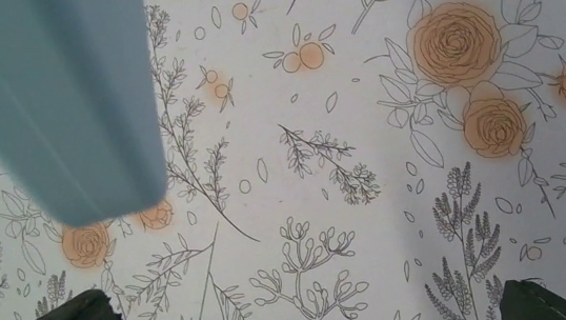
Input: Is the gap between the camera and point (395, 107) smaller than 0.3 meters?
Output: yes
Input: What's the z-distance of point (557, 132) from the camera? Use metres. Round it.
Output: 0.19 meters
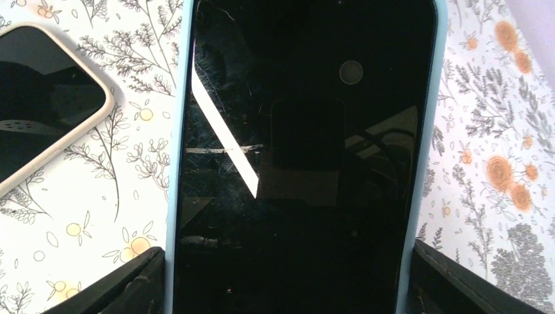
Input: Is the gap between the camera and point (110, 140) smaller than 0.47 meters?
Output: yes
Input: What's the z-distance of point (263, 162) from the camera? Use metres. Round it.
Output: 0.08 meters
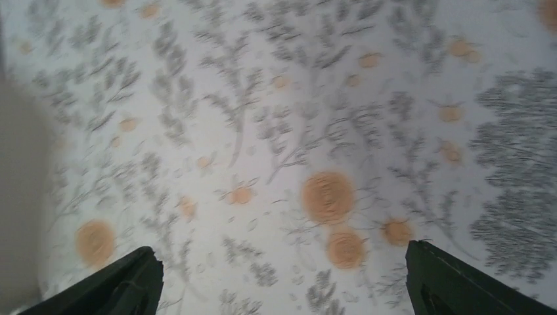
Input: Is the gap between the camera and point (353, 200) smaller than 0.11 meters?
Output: no
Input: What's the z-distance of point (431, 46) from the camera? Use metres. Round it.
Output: 0.20 meters
